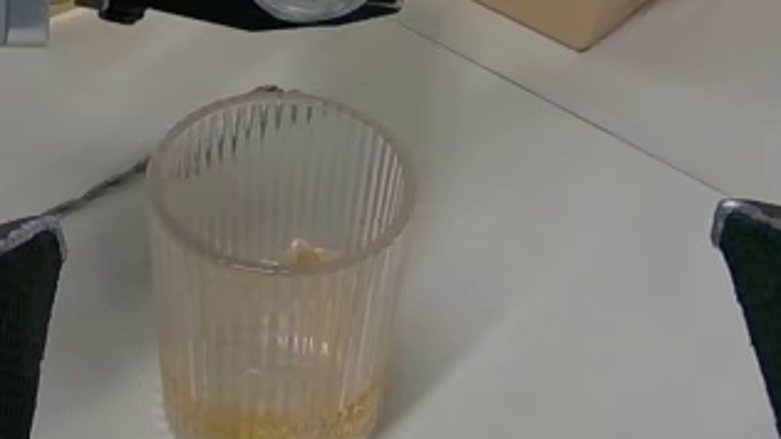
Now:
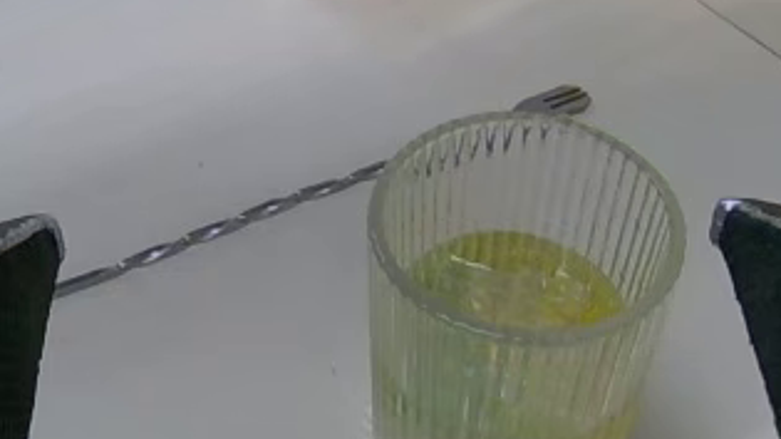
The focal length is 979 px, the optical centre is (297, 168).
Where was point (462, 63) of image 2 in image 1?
[166, 79]
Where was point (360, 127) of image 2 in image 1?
[86, 149]
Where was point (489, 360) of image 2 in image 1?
[285, 297]
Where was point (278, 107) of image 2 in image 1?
[1, 143]
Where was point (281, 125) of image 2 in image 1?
[7, 158]
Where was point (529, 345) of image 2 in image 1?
[316, 276]
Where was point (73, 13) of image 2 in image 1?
out of view
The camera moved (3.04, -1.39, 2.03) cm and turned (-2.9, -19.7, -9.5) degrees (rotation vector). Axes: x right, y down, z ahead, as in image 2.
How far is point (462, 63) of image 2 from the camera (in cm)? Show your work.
In image 1: (166, 79)
Lens distortion: small
Without the rotation = (166, 79) rotated by (2.9, 19.7, 9.5) degrees = (527, 34)
Shift in x = 527 − 462 = 65 px
Pixels from centre = 527 − 297 = 230 px
Depth = (focal length × move right − pixels from centre × move ahead) / shift = (979 × 3.04 − 230 × 2.03) / 65 = (2976.16 − 466.9) / 65 = 2509.26 / 65 = 38.6 cm
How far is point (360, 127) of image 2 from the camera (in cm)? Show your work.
In image 1: (86, 149)
Lens distortion: small
Without the rotation = (86, 149) rotated by (2.9, 19.7, 9.5) degrees = (435, 93)
Shift in x = 435 − 360 = 75 px
Pixels from centre = 435 − 297 = 138 px
Depth = (focal length × move right − pixels from centre × move ahead) / shift = (979 × 3.04 − 138 × 2.03) / 75 = (2976.16 − 280.14) / 75 = 2696.02 / 75 = 35.9 cm
